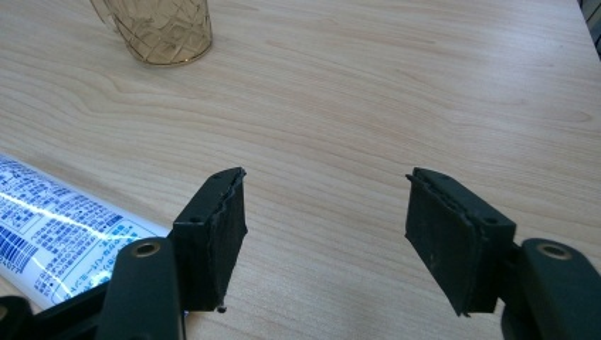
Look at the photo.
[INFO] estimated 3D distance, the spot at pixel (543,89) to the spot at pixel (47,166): 13.9 in
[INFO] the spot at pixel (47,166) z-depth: 7.3 in
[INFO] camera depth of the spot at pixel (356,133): 8.1 in
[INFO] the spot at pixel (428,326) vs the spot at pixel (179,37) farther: the spot at pixel (179,37)
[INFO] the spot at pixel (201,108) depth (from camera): 8.7 in
